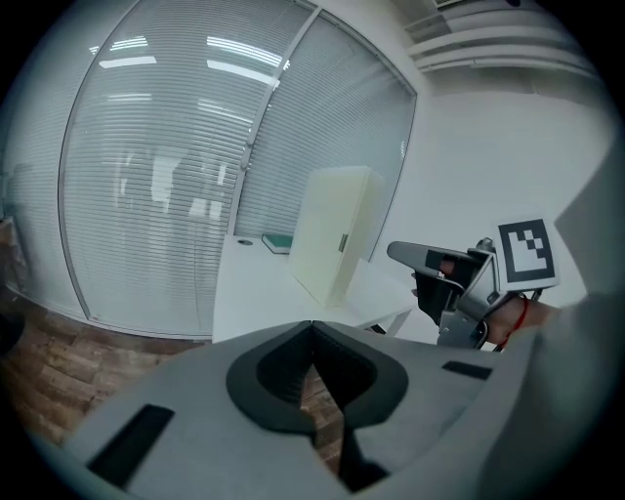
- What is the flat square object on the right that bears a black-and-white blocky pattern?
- It is a fiducial marker.
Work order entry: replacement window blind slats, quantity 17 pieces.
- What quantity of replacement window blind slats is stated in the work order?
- The work order states a quantity of 17 pieces.
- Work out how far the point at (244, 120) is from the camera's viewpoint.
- 495 mm
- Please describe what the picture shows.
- The picture shows a wide-angle view of an office-like room in which a pale cabinet-like box stands on a white table before glass partitions with blinds, with gripper jaws in the foreground and a second hand-held gripper on the right.
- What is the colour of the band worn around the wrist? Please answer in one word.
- Red
